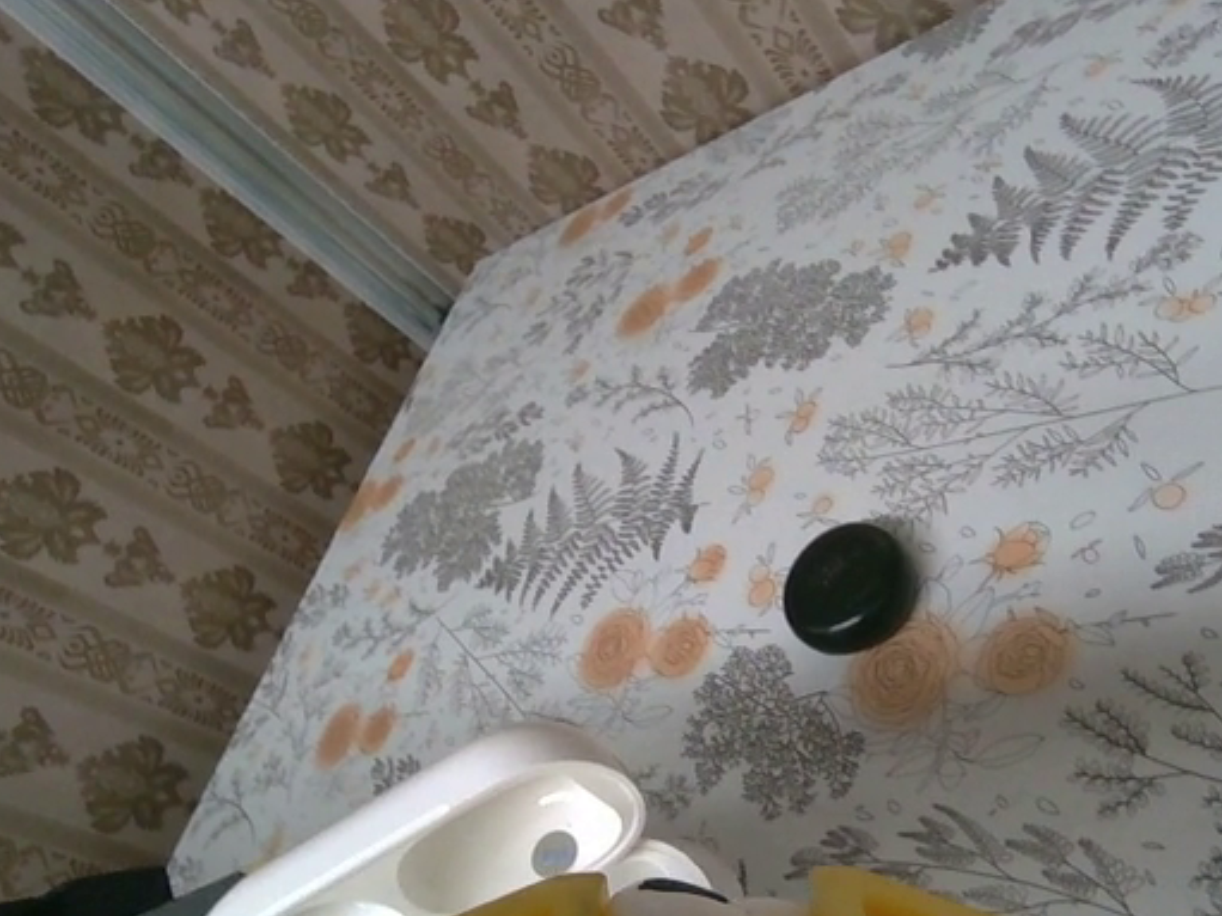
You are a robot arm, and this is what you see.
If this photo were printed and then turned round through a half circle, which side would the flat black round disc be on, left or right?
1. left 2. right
1
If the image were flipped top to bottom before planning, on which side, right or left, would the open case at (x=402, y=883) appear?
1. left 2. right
1
